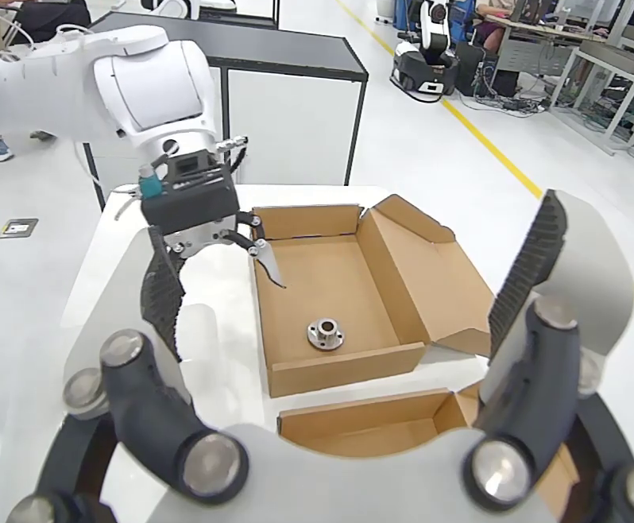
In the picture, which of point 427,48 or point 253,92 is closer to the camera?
point 253,92

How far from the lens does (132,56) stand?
1.187 feet

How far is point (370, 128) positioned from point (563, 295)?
2.79 m

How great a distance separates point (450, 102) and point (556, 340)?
12.336 feet

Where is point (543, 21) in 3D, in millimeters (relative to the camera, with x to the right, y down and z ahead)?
(2283, -2436, 3345)

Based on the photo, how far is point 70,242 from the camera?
5.836ft

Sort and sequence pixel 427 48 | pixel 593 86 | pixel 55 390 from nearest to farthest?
1. pixel 55 390
2. pixel 427 48
3. pixel 593 86

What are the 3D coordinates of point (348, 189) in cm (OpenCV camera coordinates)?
(6.3, -16.6, 89.0)

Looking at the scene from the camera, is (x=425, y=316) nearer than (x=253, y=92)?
Yes

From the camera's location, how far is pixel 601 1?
3.18 meters

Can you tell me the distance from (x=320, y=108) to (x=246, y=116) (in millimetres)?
197

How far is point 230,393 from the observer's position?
0.53 m

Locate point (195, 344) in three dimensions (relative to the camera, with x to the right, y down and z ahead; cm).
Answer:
(-17.1, 11.3, 57.4)

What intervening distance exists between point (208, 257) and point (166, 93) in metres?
0.36

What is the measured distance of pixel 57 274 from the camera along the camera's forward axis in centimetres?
165.4

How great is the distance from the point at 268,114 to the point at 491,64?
3.35 metres

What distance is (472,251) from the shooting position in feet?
6.05

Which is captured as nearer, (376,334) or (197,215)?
(197,215)

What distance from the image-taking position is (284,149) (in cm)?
109.4

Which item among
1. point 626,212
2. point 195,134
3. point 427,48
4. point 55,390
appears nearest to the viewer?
point 195,134

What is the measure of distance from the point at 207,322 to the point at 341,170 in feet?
2.30

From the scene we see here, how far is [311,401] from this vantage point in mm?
527

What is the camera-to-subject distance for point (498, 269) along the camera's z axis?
5.833ft
